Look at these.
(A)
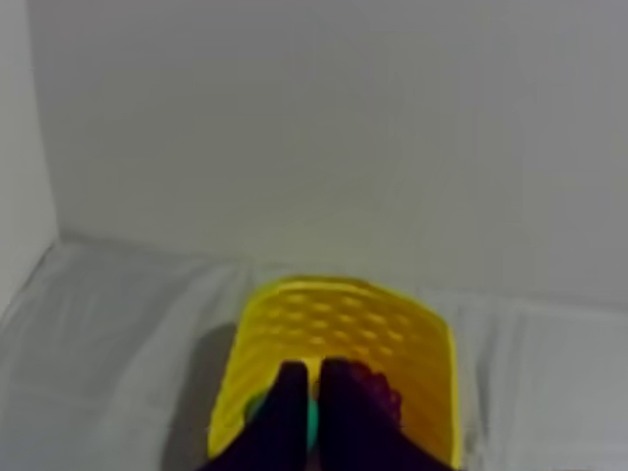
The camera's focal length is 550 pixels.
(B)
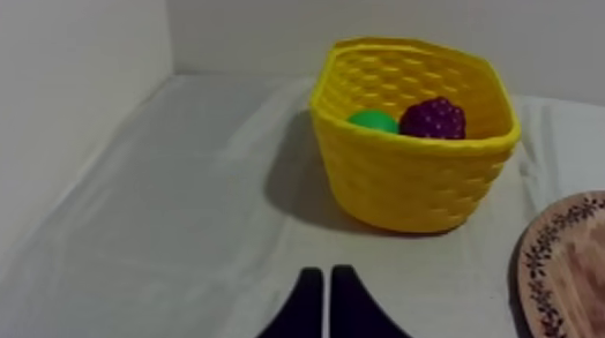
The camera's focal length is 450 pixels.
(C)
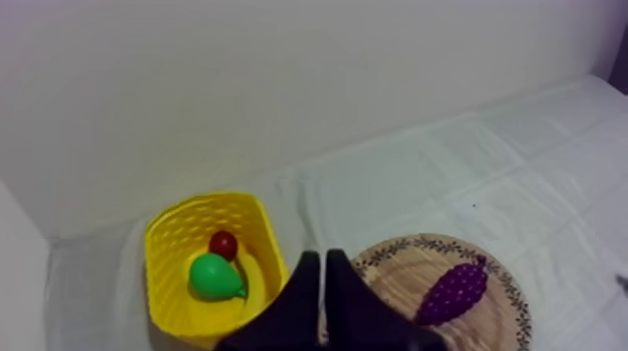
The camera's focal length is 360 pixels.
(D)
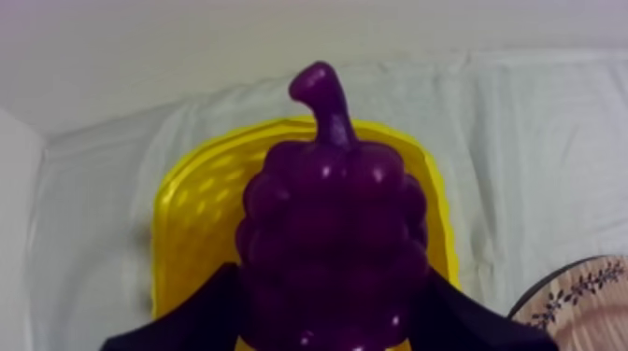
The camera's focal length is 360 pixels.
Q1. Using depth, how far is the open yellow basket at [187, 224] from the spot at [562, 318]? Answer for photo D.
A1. About 34.4 centimeters.

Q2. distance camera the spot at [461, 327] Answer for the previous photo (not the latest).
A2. About 46.7 centimeters.

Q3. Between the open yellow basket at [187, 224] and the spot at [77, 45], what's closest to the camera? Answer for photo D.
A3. The open yellow basket at [187, 224].

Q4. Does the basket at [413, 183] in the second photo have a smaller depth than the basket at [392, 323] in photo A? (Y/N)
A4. Y.

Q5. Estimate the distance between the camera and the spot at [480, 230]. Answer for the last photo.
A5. About 31.2 centimeters.

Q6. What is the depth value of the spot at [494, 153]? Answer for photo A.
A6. About 57.0 centimeters.

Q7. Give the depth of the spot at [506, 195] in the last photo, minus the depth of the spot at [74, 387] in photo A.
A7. -19.5 centimeters.

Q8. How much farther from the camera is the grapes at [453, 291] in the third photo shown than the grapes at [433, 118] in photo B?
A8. 6.7 centimeters.

